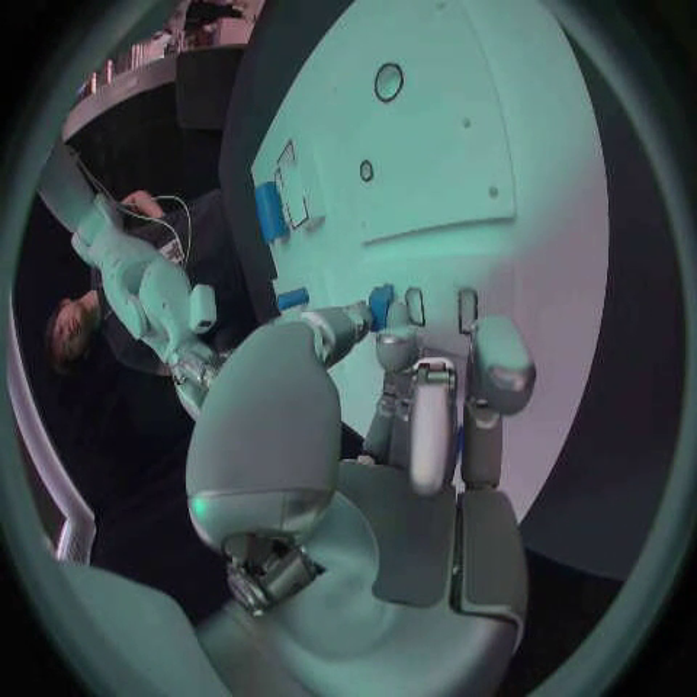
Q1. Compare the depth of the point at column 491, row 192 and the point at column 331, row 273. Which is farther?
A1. Between the point at column 491, row 192 and the point at column 331, row 273, the object deeper in the scene is the point at column 331, row 273.

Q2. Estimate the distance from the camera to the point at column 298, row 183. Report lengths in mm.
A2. The range from the camera to the point at column 298, row 183 is 163 mm.

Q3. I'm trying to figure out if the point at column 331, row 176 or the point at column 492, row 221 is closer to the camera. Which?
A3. Looking at the point at column 331, row 176 and the point at column 492, row 221, what sits nearer the lens is the point at column 492, row 221.

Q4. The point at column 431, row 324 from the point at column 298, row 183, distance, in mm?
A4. The distance separating the point at column 431, row 324 and the point at column 298, row 183 is roughly 160 mm.

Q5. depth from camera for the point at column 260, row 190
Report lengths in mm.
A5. The distance between the lens and the point at column 260, row 190 is 202 mm.

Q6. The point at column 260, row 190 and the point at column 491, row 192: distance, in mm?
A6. The point at column 491, row 192 lies at a distance from the point at column 260, row 190 of about 244 mm.

